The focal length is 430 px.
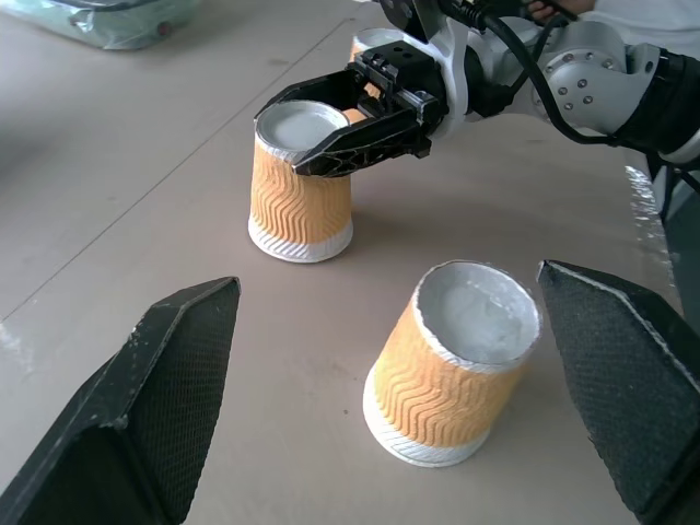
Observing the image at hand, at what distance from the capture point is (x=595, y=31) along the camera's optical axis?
25.2cm

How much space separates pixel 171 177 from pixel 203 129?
0.07m

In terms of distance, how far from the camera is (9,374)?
21.2 cm

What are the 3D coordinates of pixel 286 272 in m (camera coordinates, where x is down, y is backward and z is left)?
(0.006, -0.279, 0.041)

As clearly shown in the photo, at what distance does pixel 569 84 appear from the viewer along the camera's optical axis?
0.837ft

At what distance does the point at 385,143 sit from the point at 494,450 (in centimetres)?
16.9

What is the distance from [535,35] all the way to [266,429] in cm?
26.3

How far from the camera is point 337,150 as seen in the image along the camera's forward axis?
0.730 feet

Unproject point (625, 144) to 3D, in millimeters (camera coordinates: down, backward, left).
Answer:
(-78, -282, -182)

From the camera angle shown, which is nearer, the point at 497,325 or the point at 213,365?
the point at 213,365

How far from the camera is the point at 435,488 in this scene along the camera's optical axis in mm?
203

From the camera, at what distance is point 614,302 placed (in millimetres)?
73

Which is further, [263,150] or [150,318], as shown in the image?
[263,150]

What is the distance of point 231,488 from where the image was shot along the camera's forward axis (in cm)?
19.0

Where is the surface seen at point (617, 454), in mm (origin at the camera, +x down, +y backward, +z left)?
(33, -73, -46)

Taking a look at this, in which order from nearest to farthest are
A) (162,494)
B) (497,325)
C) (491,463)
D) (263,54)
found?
(162,494)
(497,325)
(491,463)
(263,54)

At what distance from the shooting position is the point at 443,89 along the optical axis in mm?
243

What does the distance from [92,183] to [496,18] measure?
0.959 feet

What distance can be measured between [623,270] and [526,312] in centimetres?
18.3

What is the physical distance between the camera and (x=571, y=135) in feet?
0.88

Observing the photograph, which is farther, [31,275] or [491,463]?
[31,275]

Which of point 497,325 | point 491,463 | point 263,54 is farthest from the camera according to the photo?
point 263,54

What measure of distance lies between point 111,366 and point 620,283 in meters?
0.09
